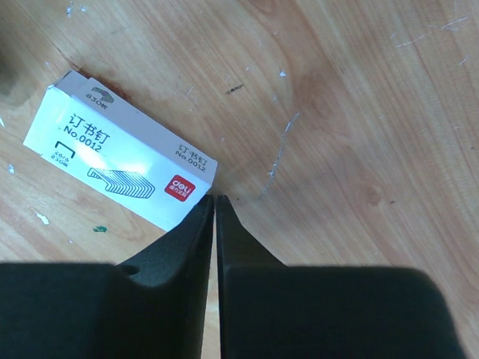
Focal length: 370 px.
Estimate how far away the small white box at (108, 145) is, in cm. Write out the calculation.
Physical span ≈ 6.0 cm
Edge pixels: (42, 100), (195, 204)
Span in the image = √((195 − 42)² + (204 − 100)²) = 185 px
Depth = focal length × physical span / span in the image = 370 × 6.0 / 185 = 12.0 cm
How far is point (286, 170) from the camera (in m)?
0.143
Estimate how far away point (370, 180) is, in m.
0.144
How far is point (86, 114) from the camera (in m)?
0.116
